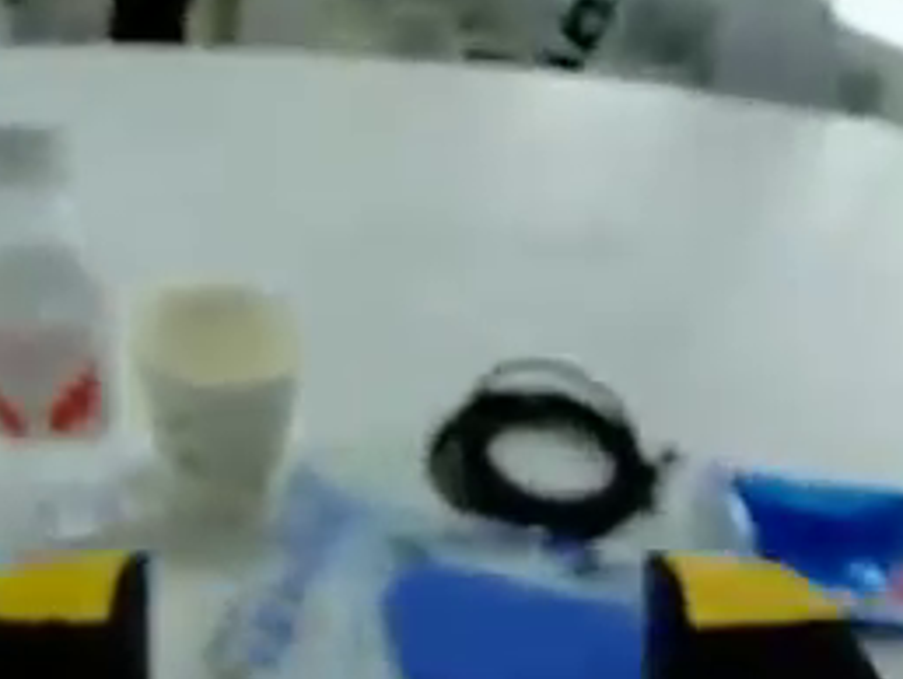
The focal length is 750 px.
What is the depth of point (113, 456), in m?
0.322
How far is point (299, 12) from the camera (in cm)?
307.3
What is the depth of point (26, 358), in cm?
23.0
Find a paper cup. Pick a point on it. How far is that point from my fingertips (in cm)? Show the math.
Where the fingertips would meet: at (375, 541), depth: about 12.4 cm
Paper cup: at (215, 348), depth: about 29.2 cm
Forward = object depth - fingertip depth = 29.2 - 12.4 = 16.8 cm
Right of the fingertips: about -6.8 cm
Down from the fingertips: about -1.2 cm
Total distance = sqrt(forward^2 + right^2 + down^2) = sqrt(16.8^2 + (-6.8)^2 + (-1.2)^2) = 18.2 cm
